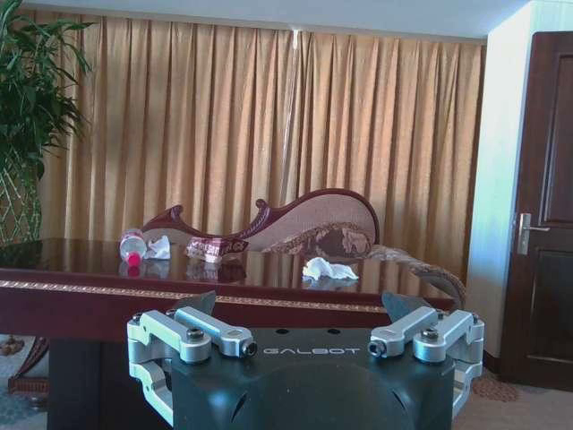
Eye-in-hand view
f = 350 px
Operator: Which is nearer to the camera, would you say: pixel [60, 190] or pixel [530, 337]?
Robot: Pixel [530, 337], by the look of it.
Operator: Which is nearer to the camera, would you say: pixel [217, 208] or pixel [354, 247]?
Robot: Pixel [354, 247], by the look of it.
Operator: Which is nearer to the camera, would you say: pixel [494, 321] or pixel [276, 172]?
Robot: Pixel [494, 321], by the look of it.
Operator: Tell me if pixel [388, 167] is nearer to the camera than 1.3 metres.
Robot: No.
